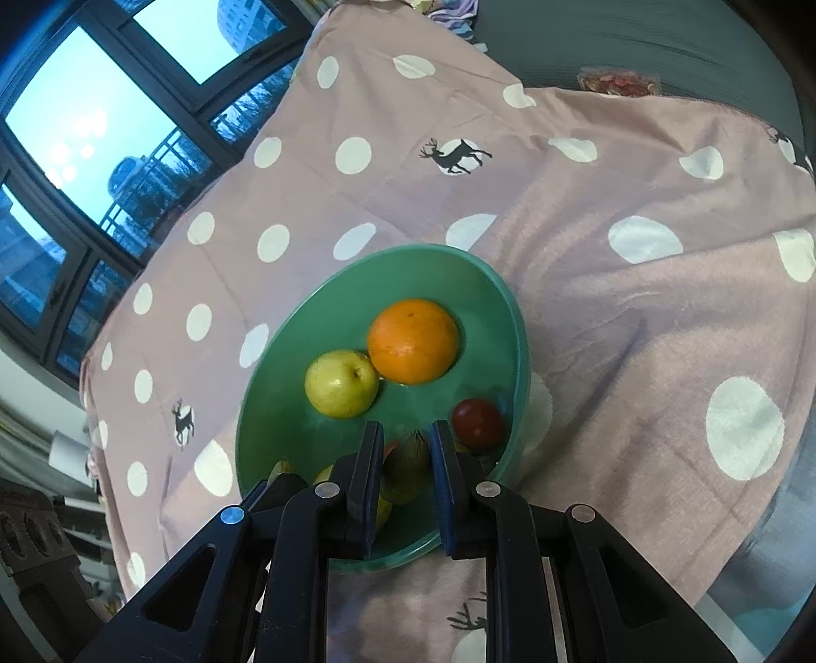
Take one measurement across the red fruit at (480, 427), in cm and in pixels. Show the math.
Real span ≈ 3.3 cm
Endpoints: (467, 398), (490, 450)
Apparent span = √((490 − 467)² + (450 − 398)²) = 57 px
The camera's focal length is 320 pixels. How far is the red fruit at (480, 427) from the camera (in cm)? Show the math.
Depth = focal length × real span ÷ apparent span = 320 × 3.3 ÷ 57 = 18.5 cm
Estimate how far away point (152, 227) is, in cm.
88.7
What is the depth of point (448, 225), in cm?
31.6
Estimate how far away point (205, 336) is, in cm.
46.6
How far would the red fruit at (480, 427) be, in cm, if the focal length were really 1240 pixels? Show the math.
Depth = focal length × real span ÷ apparent span = 1240 × 3.3 ÷ 57 = 71.8 cm
